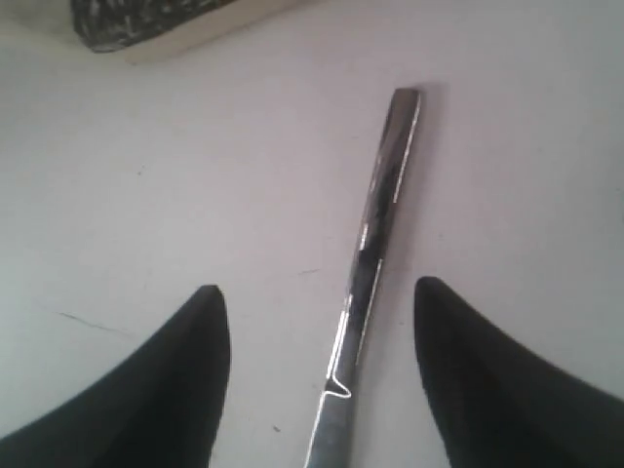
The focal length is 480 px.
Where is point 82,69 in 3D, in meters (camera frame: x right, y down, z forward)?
(-0.100, -0.063, 0.213)

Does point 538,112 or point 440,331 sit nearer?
point 440,331

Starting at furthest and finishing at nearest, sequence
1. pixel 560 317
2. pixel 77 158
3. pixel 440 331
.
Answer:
pixel 77 158, pixel 560 317, pixel 440 331

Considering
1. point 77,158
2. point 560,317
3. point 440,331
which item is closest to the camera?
point 440,331

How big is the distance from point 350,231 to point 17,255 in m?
0.15

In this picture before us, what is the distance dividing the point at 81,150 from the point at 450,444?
0.19 m

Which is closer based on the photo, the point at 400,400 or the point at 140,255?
the point at 400,400

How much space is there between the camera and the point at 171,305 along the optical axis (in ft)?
0.66

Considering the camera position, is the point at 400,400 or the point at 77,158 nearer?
the point at 400,400

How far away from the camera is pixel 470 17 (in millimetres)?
182

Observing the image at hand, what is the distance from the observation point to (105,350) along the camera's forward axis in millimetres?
207

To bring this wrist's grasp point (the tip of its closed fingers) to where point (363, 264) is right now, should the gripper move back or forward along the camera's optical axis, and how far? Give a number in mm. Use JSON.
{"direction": "forward", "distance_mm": 65}

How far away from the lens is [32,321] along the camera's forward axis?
0.701 feet

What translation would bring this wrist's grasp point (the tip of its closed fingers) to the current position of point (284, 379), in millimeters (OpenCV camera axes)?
(-10, 34, 71)

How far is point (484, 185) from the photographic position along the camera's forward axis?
0.585 feet

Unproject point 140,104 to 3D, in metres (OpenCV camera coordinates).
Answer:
(-0.073, -0.046, 0.207)

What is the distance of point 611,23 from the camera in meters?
0.17

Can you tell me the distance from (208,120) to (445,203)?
0.334 ft

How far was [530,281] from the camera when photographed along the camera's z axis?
17.4 centimetres

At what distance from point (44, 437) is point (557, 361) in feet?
0.54

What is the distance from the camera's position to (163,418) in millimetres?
75

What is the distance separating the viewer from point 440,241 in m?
0.18

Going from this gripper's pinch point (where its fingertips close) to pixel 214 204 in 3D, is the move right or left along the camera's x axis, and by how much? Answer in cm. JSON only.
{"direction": "left", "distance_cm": 4.0}

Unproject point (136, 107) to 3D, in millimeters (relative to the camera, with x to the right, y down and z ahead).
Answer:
(-75, -45, 208)

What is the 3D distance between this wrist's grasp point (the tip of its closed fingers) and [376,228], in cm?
7.5

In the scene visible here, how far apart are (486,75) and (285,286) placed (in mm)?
111

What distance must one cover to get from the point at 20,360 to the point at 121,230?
2.94 inches
